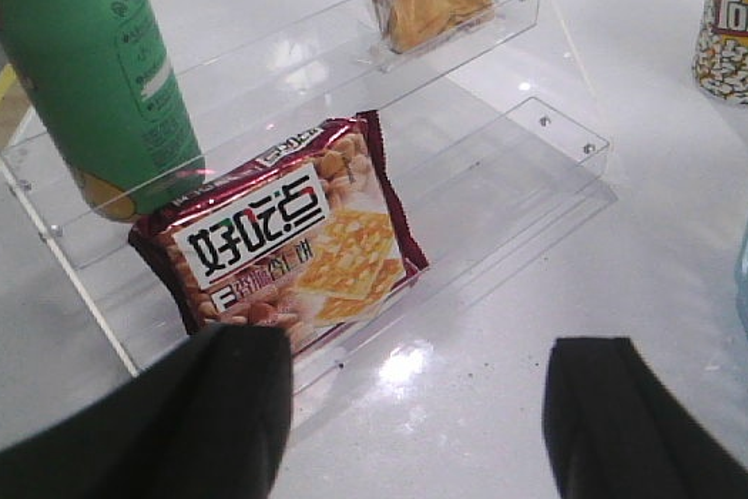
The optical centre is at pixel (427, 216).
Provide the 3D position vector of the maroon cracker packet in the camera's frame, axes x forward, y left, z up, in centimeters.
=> (37.9, 7.0, -1.4)
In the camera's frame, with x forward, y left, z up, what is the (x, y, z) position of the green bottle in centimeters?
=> (29.5, 14.7, 7.9)
